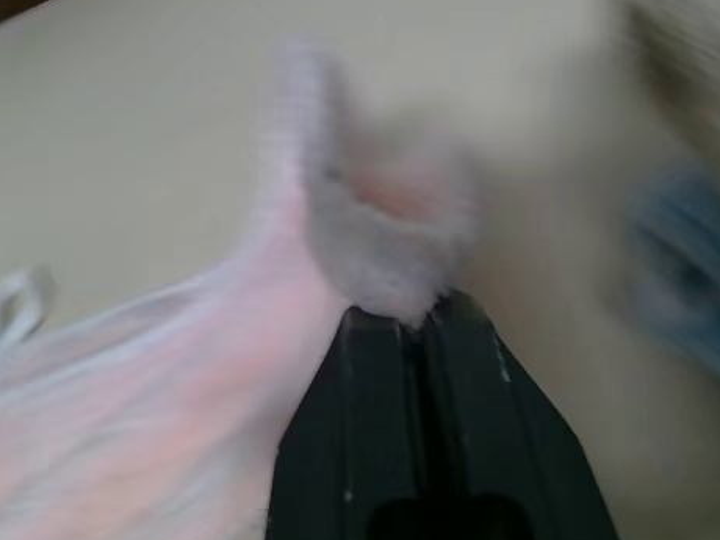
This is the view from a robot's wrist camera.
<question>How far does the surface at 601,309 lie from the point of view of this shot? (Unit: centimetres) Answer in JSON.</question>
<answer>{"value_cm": 16.0}</answer>
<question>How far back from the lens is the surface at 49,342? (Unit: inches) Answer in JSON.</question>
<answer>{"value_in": 9.1}</answer>
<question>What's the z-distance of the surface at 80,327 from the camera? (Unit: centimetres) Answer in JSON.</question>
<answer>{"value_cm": 23.1}</answer>
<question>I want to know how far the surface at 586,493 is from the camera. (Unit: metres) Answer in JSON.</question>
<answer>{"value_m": 0.062}</answer>
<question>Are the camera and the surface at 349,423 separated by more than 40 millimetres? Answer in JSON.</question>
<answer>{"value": true}</answer>
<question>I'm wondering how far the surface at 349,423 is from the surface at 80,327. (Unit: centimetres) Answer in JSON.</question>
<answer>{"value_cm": 19.8}</answer>
